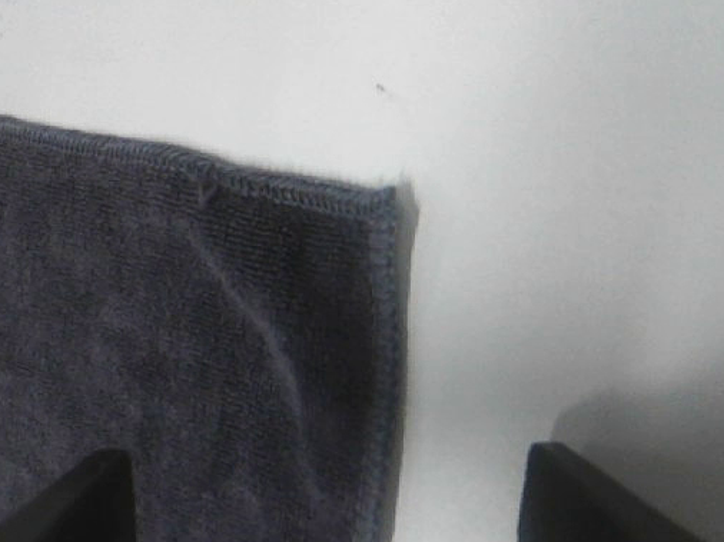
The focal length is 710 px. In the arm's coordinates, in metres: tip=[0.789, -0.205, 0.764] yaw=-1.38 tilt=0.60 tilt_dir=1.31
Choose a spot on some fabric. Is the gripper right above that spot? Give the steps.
Fabric: at (246, 318)
Where the gripper would land: (392, 457)
Gap right in the picture ≈ -0.037 m
Gap up in the picture ≈ 0.025 m
Picture right, in the arm's axes = (cos(yaw), sin(yaw)) = (cos(-1.38), sin(-1.38)) = (0.190, -0.982)
Picture up, in the arm's axes = (-sin(yaw), cos(yaw)) = (0.982, 0.190)
Move = gap right × picture right + gap up × picture up = -0.037 × (0.190, -0.982) + 0.025 × (0.982, 0.190) = (0.018, 0.041) m
Target = tip + move = (0.789, -0.205) + (0.018, 0.041) = (0.807, -0.164) m
Distance to move = √(0.018² + 0.041²) = 0.045 m
Lined up (within 0.02 m)? 0.045 ≥ 0.02, so no
